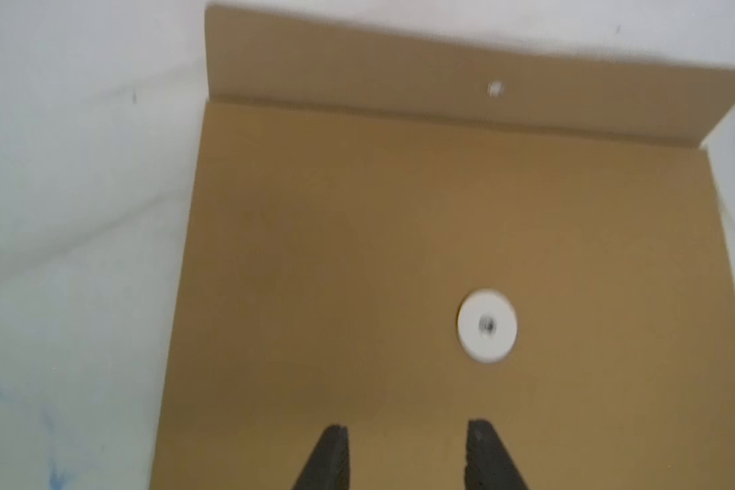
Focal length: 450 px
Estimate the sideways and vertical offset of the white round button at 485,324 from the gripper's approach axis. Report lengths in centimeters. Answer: 3.8 centimeters right, 3.8 centimeters down.
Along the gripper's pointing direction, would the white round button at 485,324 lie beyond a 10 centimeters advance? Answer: No.
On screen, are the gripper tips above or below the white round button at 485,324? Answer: Below.
